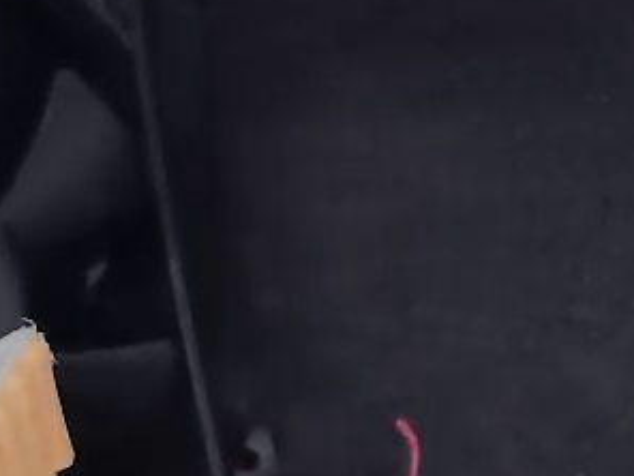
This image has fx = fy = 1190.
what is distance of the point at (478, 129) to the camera Around 16.3 cm.
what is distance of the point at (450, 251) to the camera Around 17.0 cm.
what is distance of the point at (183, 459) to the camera Around 15.7 cm.
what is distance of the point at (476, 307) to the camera Around 17.2 cm.
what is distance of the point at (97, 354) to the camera Around 15.5 cm.
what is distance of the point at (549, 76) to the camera Around 16.0 cm.
